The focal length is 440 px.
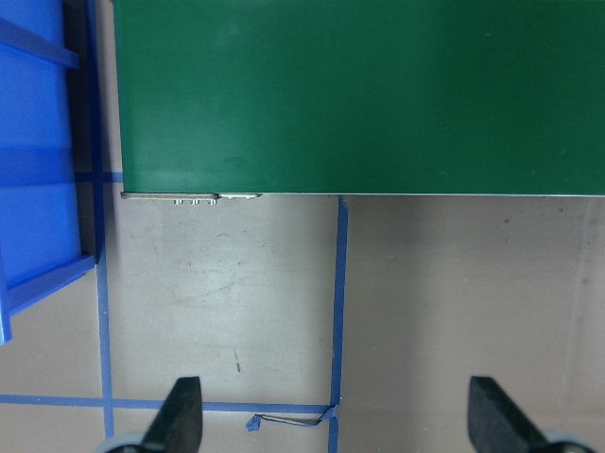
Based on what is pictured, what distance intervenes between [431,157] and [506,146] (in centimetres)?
6.0

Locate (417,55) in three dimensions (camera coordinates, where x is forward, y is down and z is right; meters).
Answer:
(0.339, -0.134, 0.087)

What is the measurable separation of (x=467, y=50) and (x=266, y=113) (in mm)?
163

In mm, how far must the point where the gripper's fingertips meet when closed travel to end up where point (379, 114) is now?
241

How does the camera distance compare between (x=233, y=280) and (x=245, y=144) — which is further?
(x=233, y=280)

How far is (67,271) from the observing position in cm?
39.2

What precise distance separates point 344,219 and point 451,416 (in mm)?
239

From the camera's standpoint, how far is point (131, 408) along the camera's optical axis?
462 millimetres

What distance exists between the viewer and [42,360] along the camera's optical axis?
45.5 centimetres

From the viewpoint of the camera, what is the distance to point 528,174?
35.1cm

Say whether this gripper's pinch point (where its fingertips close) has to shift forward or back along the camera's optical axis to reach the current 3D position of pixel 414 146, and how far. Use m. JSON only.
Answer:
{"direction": "forward", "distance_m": 0.189}

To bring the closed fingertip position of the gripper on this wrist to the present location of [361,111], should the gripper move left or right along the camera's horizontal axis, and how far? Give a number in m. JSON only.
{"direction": "right", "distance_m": 0.032}

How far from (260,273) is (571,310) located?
31.7cm

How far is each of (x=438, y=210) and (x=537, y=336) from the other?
16.8 centimetres

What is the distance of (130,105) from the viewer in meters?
0.346

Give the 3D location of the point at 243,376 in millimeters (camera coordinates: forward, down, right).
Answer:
(456, 154, -64)

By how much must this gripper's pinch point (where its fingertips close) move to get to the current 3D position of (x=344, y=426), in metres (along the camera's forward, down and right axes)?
(0.303, 0.152, 0.029)

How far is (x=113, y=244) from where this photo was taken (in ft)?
1.428

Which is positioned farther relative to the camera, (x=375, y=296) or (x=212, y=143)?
(x=375, y=296)

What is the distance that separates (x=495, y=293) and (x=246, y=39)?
334 mm

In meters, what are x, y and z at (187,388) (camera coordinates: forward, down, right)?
(0.135, 0.049, -0.036)

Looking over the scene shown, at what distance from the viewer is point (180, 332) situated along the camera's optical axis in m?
0.449

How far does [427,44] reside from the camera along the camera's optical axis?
338 millimetres

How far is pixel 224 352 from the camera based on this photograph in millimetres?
452

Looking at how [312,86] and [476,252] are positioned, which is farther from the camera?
[476,252]
